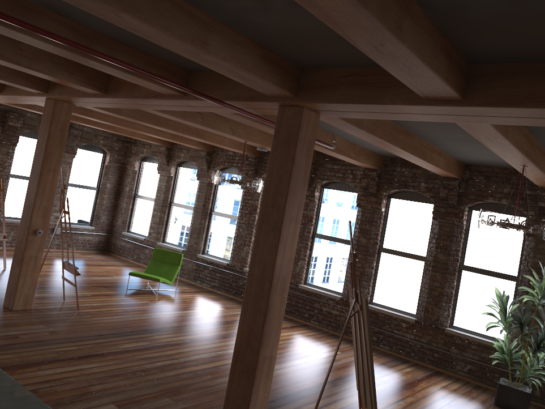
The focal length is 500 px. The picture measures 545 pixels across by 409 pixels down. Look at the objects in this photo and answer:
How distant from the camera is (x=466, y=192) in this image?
822 cm

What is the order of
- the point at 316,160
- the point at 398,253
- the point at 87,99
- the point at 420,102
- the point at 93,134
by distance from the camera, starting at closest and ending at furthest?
the point at 420,102 < the point at 87,99 < the point at 398,253 < the point at 316,160 < the point at 93,134

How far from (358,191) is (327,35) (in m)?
6.14

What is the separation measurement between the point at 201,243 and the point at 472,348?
20.9 feet

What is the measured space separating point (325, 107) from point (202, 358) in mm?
3922

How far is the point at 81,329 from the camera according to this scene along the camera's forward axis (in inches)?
274

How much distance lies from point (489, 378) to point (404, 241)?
2.54 m

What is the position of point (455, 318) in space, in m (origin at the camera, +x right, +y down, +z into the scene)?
(3.01, 1.87, 8.32)

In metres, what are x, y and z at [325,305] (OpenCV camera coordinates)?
(1.00, 1.92, 9.63)

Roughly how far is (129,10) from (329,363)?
598cm

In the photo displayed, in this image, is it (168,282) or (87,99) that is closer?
(87,99)

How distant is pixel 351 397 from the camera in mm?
6276

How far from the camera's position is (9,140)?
11.4 meters

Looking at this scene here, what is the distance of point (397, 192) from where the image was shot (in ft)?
30.0

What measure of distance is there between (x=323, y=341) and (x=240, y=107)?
503cm

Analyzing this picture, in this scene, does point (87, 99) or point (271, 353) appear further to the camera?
point (87, 99)

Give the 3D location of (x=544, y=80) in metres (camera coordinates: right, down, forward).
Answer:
(1.77, -0.80, 3.23)

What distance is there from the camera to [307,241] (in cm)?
1010

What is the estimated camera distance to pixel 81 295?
8.81 meters

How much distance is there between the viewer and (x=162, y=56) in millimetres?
4883

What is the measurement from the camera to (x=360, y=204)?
941cm

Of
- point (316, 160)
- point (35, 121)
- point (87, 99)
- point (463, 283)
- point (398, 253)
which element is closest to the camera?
point (87, 99)

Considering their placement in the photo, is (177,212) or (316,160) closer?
(316,160)
